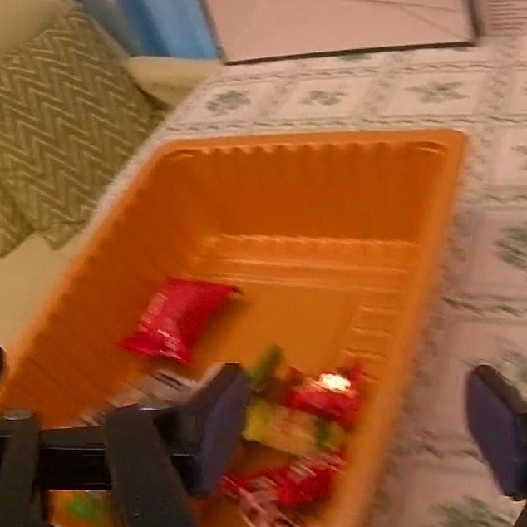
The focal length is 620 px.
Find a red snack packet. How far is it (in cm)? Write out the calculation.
Location: (175, 316)
Edge pixels: (151, 297), (201, 332)
Size in pixels = sqrt((201 - 151)^2 + (332 - 297)^2) = 61 px
True size: about 3.6 cm
Distance from the camera = focal length * true size / size in pixels = 620 * 3.6 / 61 = 36.6 cm
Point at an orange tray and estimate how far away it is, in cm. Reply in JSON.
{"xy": [327, 229], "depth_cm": 39.5}
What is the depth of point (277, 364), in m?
0.305
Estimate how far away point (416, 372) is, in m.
0.308
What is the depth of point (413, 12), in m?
0.544
